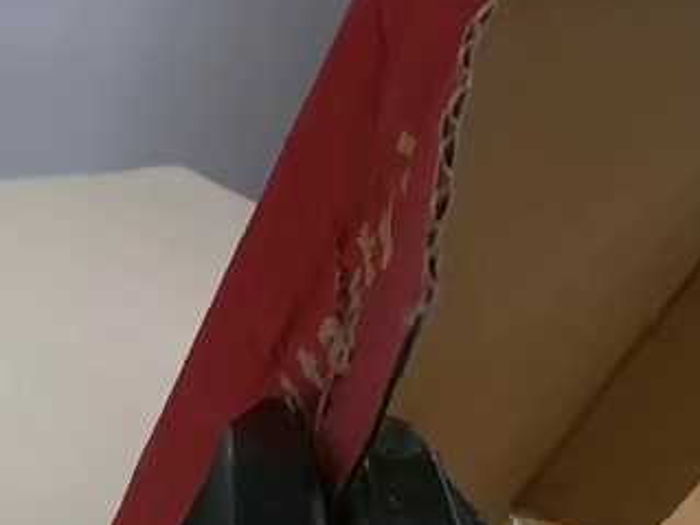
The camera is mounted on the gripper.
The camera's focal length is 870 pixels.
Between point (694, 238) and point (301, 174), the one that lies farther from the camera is point (694, 238).
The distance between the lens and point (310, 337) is 9.2 cm.
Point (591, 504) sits 32.0 cm from the camera.
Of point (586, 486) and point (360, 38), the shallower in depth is point (360, 38).
